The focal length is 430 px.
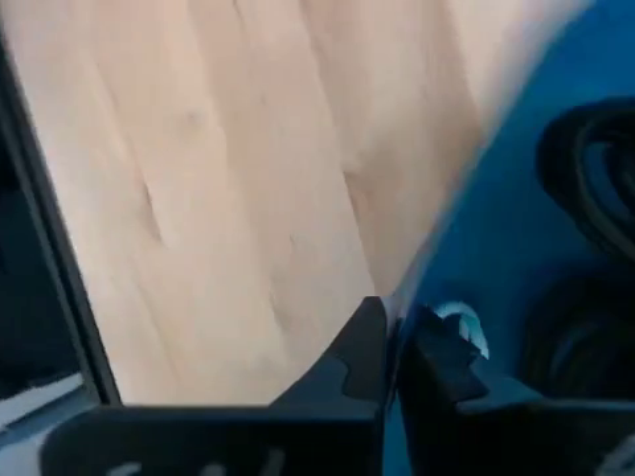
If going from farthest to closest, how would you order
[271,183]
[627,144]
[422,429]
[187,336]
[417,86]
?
[187,336]
[271,183]
[417,86]
[627,144]
[422,429]

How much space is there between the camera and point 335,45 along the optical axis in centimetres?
15.1

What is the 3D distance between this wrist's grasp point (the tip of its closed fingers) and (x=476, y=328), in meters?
0.050

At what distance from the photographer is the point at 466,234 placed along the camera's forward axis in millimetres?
142

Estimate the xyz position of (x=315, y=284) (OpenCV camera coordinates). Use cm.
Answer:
(0.0, 1.8, 16.7)

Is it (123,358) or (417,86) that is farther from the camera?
(123,358)

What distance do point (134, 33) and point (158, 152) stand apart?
4.9 centimetres

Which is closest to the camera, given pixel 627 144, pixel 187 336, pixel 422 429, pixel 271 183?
pixel 422 429

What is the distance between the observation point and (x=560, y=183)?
0.397 ft

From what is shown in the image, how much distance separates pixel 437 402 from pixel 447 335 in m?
0.016

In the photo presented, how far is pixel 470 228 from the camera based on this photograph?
0.463ft

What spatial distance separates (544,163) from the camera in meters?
0.128

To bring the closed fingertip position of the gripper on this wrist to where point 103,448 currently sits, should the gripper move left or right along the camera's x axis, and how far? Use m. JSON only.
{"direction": "left", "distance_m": 0.037}

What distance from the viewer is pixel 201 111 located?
0.175 meters

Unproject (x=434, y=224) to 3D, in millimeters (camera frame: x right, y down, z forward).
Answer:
(41, -5, 147)

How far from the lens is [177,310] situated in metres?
0.194

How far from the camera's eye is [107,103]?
0.628 feet

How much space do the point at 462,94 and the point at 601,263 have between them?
0.070m

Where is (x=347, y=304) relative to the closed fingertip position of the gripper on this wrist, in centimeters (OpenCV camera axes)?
(-0.7, 0.6, 5.6)

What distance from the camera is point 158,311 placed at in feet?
0.649

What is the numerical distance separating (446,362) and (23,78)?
0.749 feet

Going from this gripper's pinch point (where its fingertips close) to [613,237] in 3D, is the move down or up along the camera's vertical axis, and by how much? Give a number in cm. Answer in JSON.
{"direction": "up", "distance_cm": 1.9}

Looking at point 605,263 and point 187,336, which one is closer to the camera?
point 605,263

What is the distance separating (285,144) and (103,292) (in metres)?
0.116

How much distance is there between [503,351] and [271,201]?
3.96 inches

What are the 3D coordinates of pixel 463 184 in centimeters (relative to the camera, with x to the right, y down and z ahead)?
(5.0, -1.8, 14.1)

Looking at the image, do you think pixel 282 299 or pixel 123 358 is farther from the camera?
pixel 123 358
